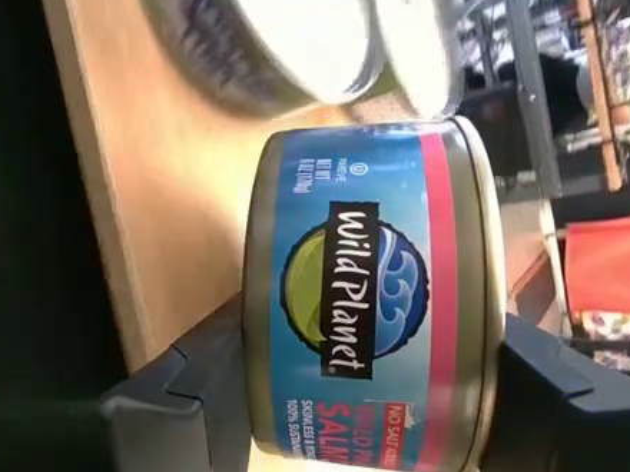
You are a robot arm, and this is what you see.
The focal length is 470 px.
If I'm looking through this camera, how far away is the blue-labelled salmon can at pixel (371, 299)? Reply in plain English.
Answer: It's roughly 0.08 m from the lens.
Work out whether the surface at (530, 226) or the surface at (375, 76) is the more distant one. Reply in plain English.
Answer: The surface at (530, 226) is the farther one.
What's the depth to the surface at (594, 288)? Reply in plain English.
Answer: I'd say 3.85 m.
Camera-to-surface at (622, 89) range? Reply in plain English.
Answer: It's about 2.67 m away.
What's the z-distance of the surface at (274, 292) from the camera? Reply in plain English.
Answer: It's 0.08 m away.
